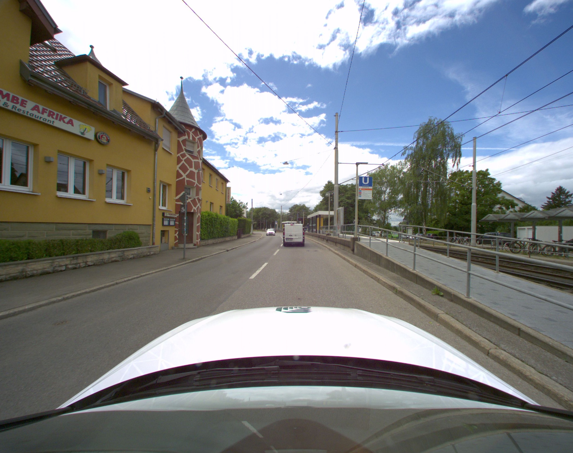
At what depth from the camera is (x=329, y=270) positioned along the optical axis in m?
7.58

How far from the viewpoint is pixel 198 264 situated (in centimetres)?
930

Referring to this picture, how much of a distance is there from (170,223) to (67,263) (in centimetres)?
642

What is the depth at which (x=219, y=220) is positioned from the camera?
20.1 metres

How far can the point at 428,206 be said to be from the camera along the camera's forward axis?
2464 centimetres

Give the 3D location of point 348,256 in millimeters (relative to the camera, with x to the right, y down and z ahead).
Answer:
(2796, 1486, 10277)

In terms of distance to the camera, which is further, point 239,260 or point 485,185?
point 485,185

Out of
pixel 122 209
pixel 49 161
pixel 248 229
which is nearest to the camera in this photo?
pixel 49 161

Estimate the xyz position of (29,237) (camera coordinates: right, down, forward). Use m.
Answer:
(-8.47, 0.38, 6.95)

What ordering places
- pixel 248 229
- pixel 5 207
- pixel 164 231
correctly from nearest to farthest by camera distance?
1. pixel 5 207
2. pixel 164 231
3. pixel 248 229

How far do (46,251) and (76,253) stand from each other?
831mm

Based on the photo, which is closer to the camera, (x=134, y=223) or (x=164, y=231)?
(x=134, y=223)

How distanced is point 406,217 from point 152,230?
27100 mm

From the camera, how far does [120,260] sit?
900cm

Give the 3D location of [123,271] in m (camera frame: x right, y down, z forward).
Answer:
(-5.64, 1.55, 7.23)

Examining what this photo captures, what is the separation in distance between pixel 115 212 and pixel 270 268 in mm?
7501

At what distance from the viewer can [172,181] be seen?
13.5 metres

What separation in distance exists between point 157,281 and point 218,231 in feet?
46.6

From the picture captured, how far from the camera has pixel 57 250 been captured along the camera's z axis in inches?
282

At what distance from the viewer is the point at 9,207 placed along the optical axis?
6.44 meters

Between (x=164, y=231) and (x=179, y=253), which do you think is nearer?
(x=179, y=253)

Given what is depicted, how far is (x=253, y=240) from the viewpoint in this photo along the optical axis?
26.6 meters

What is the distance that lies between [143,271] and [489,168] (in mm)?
50315
